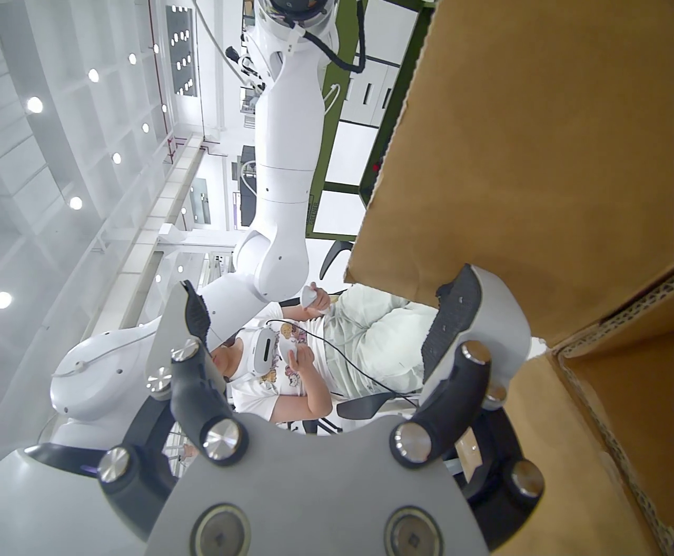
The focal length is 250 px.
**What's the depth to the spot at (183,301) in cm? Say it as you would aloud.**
ten centimetres

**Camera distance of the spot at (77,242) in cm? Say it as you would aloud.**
three hundred ninety-five centimetres

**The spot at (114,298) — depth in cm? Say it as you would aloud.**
three hundred ninety-nine centimetres

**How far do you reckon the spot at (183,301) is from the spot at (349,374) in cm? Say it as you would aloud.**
seventy-four centimetres

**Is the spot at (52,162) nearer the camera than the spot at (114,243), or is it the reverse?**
the spot at (52,162)

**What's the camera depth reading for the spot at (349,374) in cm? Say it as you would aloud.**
seventy-six centimetres

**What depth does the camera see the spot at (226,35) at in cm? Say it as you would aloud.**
four hundred thirty centimetres

